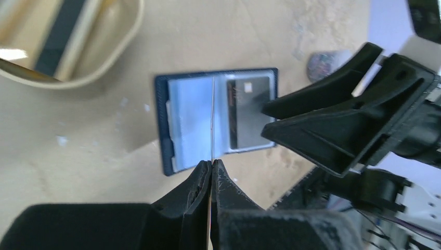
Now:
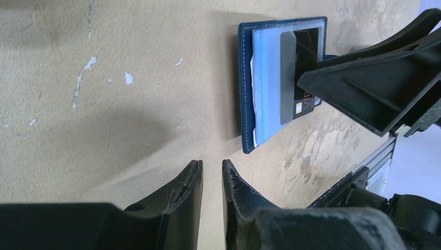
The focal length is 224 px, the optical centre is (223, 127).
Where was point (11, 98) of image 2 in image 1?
[84, 130]
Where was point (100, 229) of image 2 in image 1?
on the gripper
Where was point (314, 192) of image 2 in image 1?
[296, 174]
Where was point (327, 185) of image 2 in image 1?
[307, 168]
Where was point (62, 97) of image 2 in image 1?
[110, 125]
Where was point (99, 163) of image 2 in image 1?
[134, 165]
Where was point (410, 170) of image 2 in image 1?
hidden
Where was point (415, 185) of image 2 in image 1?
[388, 160]
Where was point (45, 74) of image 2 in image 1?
[100, 113]
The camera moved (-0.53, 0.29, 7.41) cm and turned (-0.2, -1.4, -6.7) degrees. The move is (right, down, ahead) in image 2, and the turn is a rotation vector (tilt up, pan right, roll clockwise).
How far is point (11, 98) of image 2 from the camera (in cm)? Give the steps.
In image 1: (84, 130)
Lens distortion: small
Without the rotation = (84, 130) rotated by (0.2, 1.4, 6.7) degrees = (92, 113)
Parallax in x = 92 − 11 = 81 px
Pixels from centre = 92 − 223 = -131 px
Depth = (focal length × move right − pixels from centre × move ahead) ÷ parallax = (224 × (-0.53) − (-131) × 7.41) ÷ 81 = (-118.72 − (-970.71)) ÷ 81 = 851.99 ÷ 81 = 10.5 cm
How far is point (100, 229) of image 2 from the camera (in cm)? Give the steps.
In image 1: it moves with the camera, so can't triangulate
Depth by eye ≈ 3.2 cm
